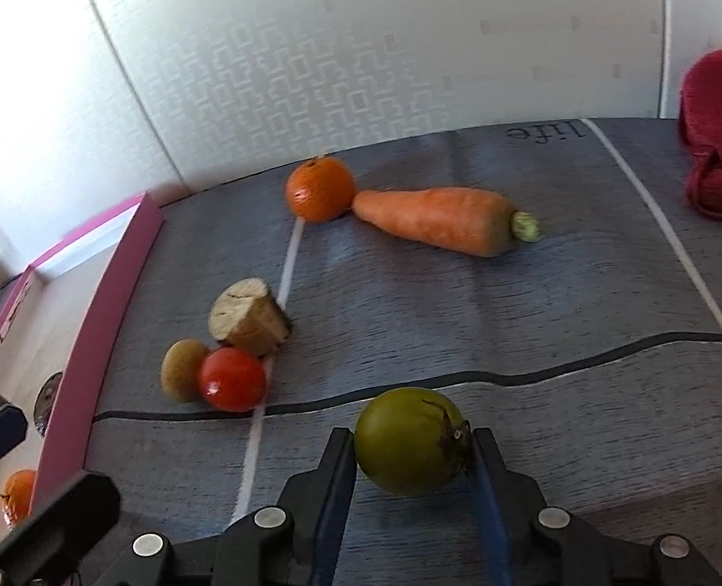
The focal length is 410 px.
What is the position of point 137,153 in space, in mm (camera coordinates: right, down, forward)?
(-194, -122, 304)

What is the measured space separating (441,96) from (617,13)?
0.14m

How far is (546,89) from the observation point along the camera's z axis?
0.24 meters

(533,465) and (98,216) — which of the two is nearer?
(533,465)

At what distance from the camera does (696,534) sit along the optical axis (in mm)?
75

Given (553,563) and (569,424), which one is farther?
(569,424)

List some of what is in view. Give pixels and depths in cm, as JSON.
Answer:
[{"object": "green tomato", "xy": [410, 448], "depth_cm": 10.0}, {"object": "red tomato", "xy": [232, 379], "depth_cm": 15.2}, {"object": "grey cloth", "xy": [588, 331], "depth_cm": 13.7}]

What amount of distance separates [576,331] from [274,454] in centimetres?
12.3

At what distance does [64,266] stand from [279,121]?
26.0cm

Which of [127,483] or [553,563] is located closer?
[553,563]

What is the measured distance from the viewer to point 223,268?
23.9 cm

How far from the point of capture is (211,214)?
29.2cm

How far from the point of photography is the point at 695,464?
8.9cm

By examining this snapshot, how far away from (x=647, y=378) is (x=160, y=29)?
34.7 cm

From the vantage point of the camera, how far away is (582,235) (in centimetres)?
17.1

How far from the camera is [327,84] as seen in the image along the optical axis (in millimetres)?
261

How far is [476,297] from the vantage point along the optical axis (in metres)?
0.17

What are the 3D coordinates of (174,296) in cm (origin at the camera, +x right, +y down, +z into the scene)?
(-11.4, 0.0, 23.5)
